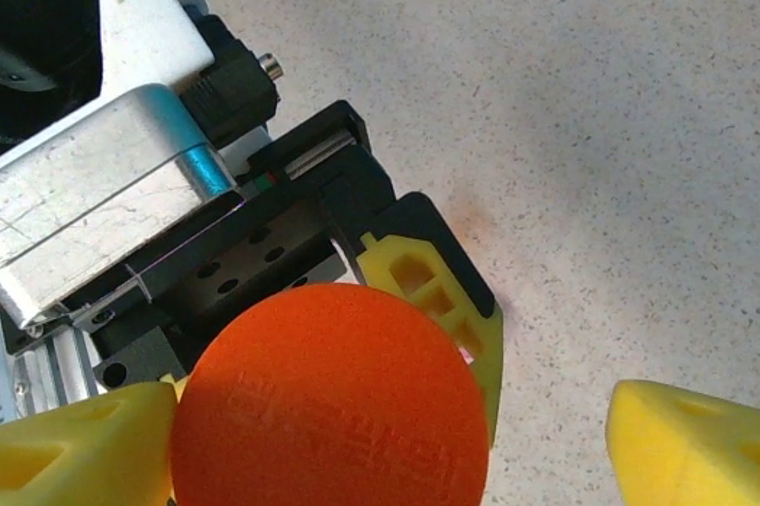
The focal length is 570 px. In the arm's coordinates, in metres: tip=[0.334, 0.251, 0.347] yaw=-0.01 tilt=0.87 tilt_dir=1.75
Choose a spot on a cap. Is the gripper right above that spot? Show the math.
Cap: pixel (329, 425)
Spot straight below the gripper: (393, 409)
Offset right in the image ≈ -0.008 m
Offset up in the image ≈ -0.002 m
Image right, in the arm's axes = (cos(yaw), sin(yaw)) = (cos(-0.01), sin(-0.01)) = (1.000, -0.010)
Image up, in the arm's axes = (-sin(yaw), cos(yaw)) = (0.010, 1.000)
Move = offset right × image right + offset up × image up = -0.008 × (1.000, -0.010) + (-0.002) × (0.010, 1.000) = (-0.008, -0.002) m
Goal = tip + move = (0.334, 0.251) + (-0.008, -0.002) = (0.326, 0.249) m
Distance to move = √((-0.008)² + (-0.002)²) = 0.008 m
Lined up (within 0.02 m)? 0.008 < 0.02, so yes
